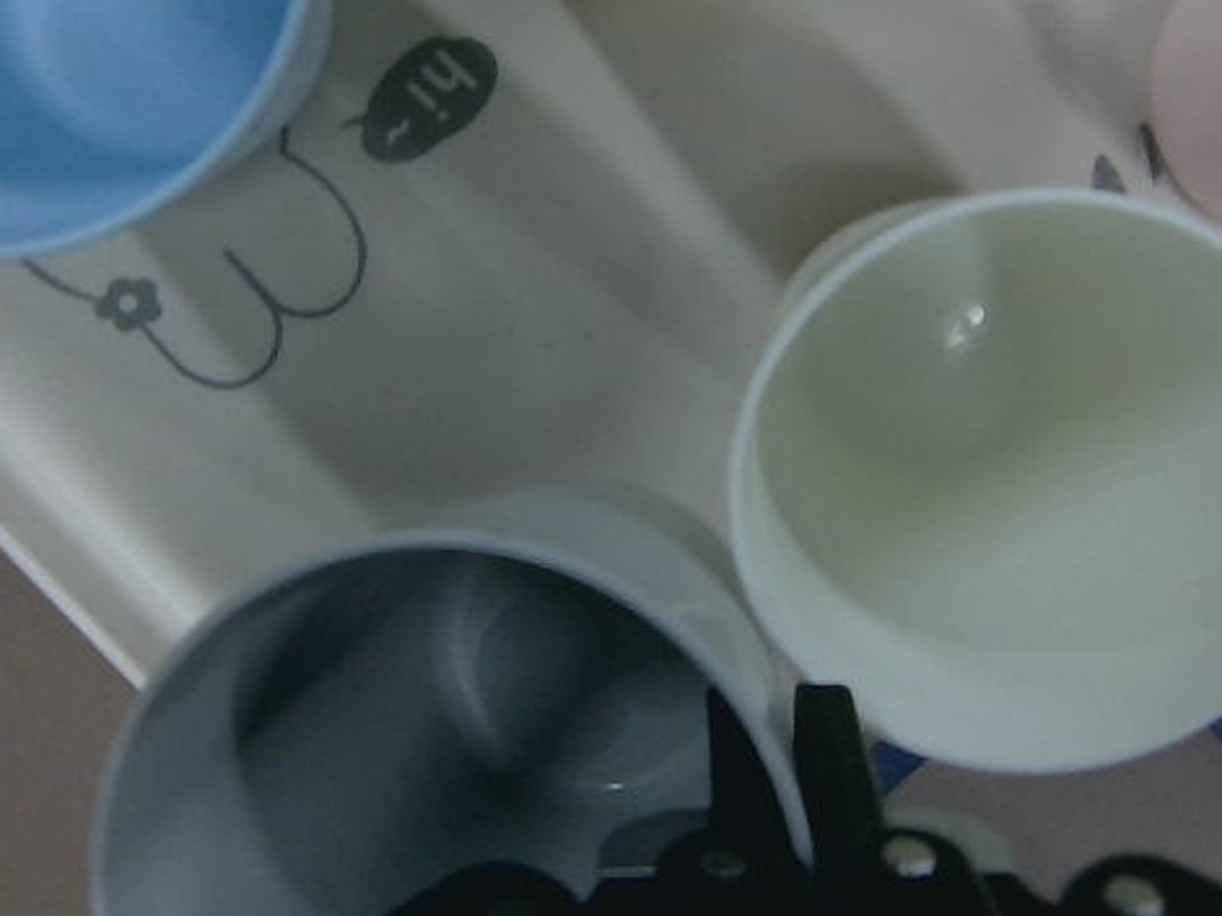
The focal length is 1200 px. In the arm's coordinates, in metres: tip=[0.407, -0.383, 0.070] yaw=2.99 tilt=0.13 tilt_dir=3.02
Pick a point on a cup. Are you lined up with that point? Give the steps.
Cup: pixel (1046, 452)
Where the gripper would land: (708, 600)
Gap right in the image ≈ 0.058 m
Gap up in the image ≈ 0.029 m
Image right, in the arm's axes = (cos(yaw), sin(yaw)) = (cos(2.99), sin(2.99)) = (-0.989, 0.151)
Image up, in the arm's axes = (-sin(yaw), cos(yaw)) = (-0.151, -0.989)
Move = gap right * image right + gap up * image up = 0.058 * (-0.989, 0.151) + 0.029 * (-0.151, -0.989) = (-0.062, -0.020) m
Target = tip + move = (0.407, -0.383) + (-0.062, -0.020) = (0.345, -0.403) m
Length of the move = sqrt((-0.062)^2 + (-0.020)^2) = 0.065 m
Lined up (within 0.02 m)? 0.065 >= 0.02, so no
